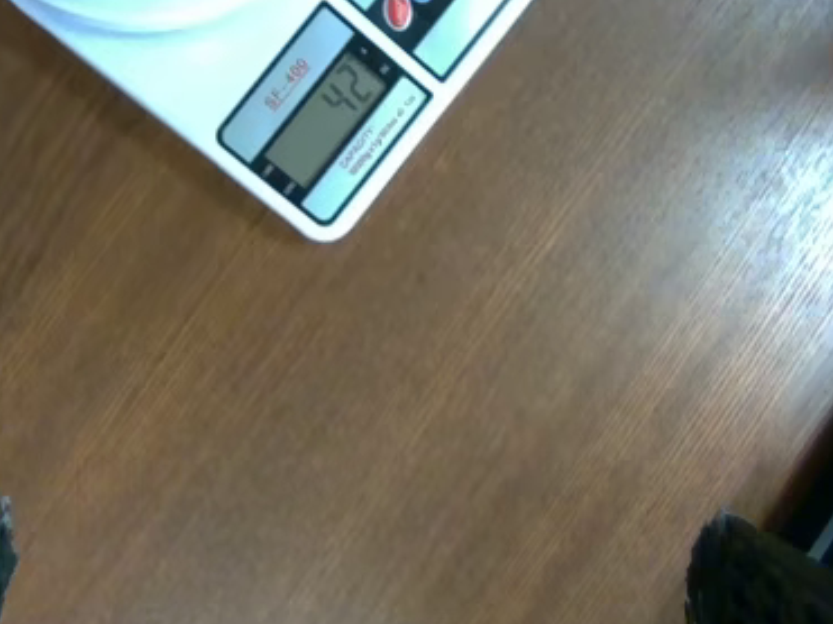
Q1. Current distance from fingertips to the scale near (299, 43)?
(A) 4.9 inches
(B) 8.8 inches
A1. (B)

